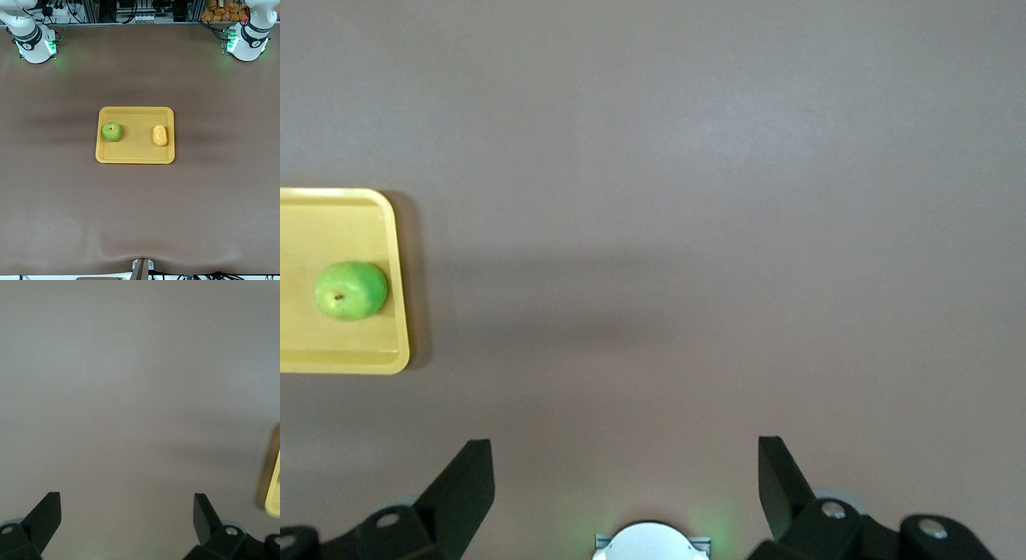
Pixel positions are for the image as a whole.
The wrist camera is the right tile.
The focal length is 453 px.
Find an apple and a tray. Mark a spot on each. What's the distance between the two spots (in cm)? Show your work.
Apple: pixel (350, 291), depth ≈ 58.2 cm
Tray: pixel (389, 351), depth ≈ 66.7 cm
Difference in the image plane ≈ 9.2 cm
Depth difference = 66.7 - 58.2 = 8.5 cm
Distance = √(difference in the image plane² + depth difference²) = √(9.2² + 8.5²) = 12.5 cm
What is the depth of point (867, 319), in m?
0.627
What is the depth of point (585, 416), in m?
0.682
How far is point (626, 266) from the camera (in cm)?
62.8
